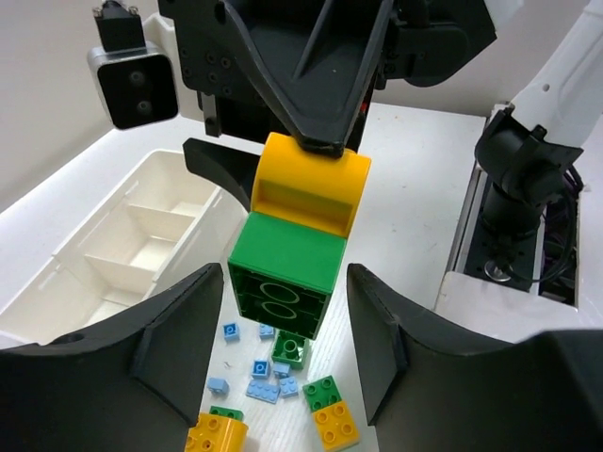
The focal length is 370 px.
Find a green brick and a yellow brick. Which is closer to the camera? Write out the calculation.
Green brick: pixel (284, 263), depth ≈ 10.7 cm
Yellow brick: pixel (337, 432), depth ≈ 31.1 cm
Depths: 10.7 < 31.1
Closer: green brick
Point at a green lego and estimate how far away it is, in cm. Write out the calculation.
Location: (289, 350)
Edge pixels: (274, 344), (306, 355)
Size in the image = √((306 - 274)² + (355 - 344)²) = 34 px
Real size ≈ 3.5 cm
Distance = focal length · real size / size in the image = 370 · 3.5 / 34 = 38.1 cm
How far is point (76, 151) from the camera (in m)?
0.733
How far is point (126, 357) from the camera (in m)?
0.068
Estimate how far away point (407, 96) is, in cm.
70.8
